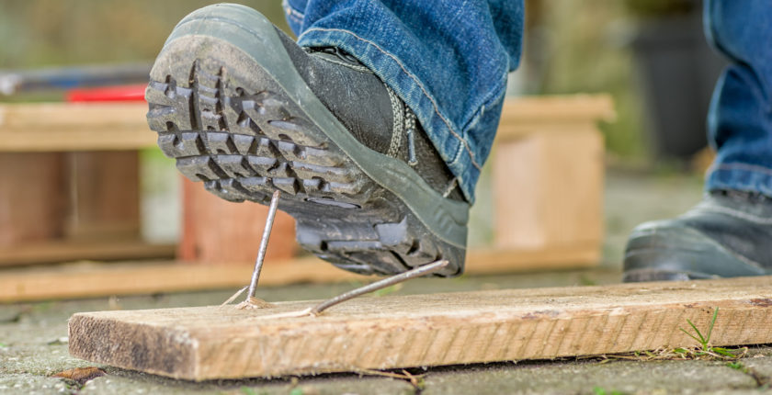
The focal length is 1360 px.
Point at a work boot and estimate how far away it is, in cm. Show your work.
Pixel: (305, 142)
Edge pixels: (164, 46), (462, 250)
Size in pixels = sqrt((462 - 164)**2 + (250 - 46)**2) = 361 px
Actual size ~ 24.6 cm
Distance from the camera = focal length * actual size / size in pixels = 1360 * 24.6 / 361 = 92.7 cm
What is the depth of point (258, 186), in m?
0.939
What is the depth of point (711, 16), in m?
1.176
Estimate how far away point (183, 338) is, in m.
0.832
